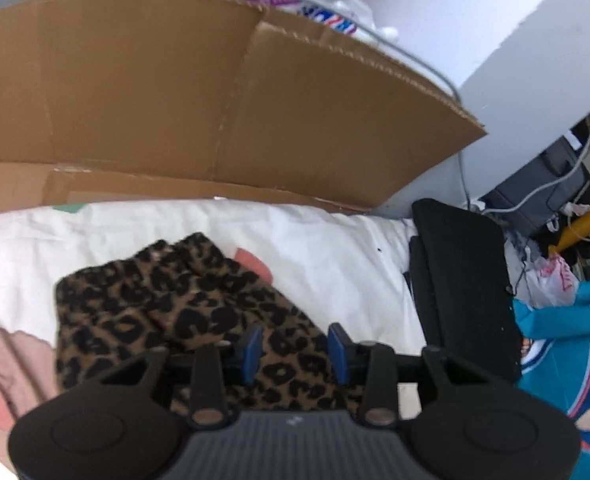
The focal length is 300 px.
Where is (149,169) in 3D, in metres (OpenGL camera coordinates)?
(-0.194, 0.097, -0.350)

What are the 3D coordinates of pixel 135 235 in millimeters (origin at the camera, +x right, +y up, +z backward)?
(-175, 8, -287)

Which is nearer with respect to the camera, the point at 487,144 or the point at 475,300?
the point at 487,144

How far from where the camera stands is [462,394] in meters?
0.061

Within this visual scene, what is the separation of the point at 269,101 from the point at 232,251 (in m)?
0.164

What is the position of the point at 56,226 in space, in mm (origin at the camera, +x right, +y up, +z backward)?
(-272, 22, -252)

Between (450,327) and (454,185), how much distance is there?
0.215 m

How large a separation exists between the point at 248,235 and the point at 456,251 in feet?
0.995

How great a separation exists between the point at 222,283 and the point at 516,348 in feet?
1.666

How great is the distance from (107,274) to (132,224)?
78 mm

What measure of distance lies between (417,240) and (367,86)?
250 mm

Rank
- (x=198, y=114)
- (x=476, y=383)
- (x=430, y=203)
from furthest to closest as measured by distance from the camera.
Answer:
1. (x=430, y=203)
2. (x=198, y=114)
3. (x=476, y=383)

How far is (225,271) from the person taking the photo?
0.278 metres

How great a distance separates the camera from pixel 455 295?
360 millimetres

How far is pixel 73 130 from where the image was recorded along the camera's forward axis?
0.966 ft

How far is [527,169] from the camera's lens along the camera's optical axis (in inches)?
21.82

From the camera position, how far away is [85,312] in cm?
20.3

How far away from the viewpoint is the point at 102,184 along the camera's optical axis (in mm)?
307

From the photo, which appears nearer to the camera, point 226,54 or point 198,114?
point 226,54

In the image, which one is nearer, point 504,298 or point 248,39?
point 248,39

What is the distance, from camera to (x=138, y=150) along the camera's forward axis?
0.332 meters

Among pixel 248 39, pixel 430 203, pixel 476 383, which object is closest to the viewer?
pixel 476 383

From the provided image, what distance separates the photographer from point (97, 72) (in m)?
0.232
